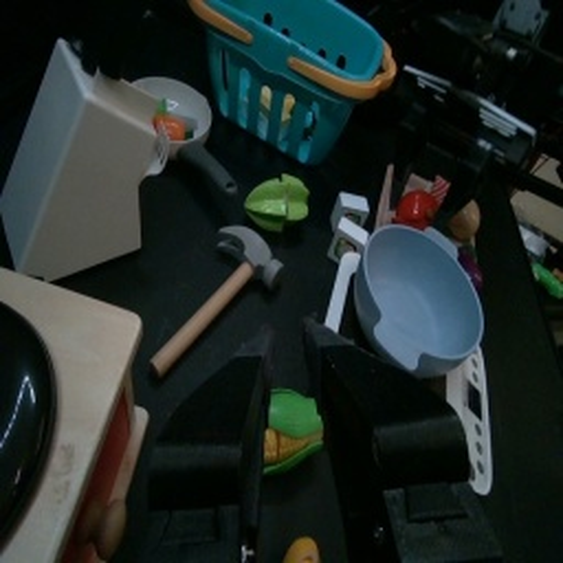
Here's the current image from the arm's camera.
Tell me how far into the scene pixel (49,315) sits, measured from the camera. A rough figure will do.
Around 17 cm

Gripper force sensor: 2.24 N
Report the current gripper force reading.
2.24 N

The toy hammer @ (216,306): less than 60 cm from camera? Return a boolean.
True

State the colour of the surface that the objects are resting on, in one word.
Black

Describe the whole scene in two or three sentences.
A dark gripper reaches over a black surface scattered with toy kitchen items and play food. A hammer with a wooden handle lies near the middle, with a blue-grey bowl to its right and a small pan behind it. A teal basket with orange handles stands at the back, and a wooden toy with a round black top is at the left.

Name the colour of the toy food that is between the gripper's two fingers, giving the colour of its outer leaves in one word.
Green

